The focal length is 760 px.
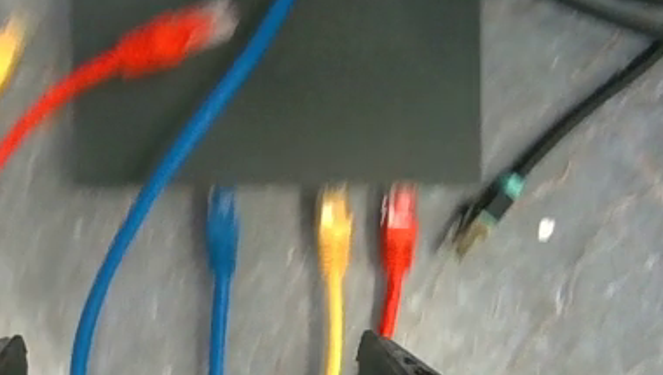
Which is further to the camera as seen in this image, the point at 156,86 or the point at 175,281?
the point at 175,281

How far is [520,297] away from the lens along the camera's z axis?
0.341 meters

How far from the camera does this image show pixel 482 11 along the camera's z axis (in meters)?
0.341

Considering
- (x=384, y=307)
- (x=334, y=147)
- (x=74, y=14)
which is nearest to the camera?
(x=74, y=14)

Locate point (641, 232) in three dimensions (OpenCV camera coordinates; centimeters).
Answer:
(13.3, 2.1, 35.6)

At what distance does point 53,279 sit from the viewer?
0.291 meters

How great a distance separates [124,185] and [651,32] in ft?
0.765

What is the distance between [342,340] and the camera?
307 mm

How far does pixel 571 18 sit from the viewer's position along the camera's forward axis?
351 mm

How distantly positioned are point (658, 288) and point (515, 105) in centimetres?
10.4

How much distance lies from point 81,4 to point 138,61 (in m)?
0.032

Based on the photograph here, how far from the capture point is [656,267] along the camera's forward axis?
1.173 feet

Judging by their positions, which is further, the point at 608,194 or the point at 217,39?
the point at 608,194

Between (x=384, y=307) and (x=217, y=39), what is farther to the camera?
(x=384, y=307)

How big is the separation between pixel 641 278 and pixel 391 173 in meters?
0.132

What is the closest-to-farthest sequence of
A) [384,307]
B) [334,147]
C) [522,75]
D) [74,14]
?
[74,14]
[334,147]
[384,307]
[522,75]

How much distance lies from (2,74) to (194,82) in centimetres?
7.4

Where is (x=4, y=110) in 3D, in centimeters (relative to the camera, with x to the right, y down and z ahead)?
(-13.0, -3.1, 28.9)

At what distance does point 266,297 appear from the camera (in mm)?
313

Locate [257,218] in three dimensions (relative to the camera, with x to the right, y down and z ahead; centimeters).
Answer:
(-3.1, 1.3, 31.3)

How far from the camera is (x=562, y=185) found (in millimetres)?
348

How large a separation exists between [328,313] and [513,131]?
11.1cm

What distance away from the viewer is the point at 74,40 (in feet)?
0.900
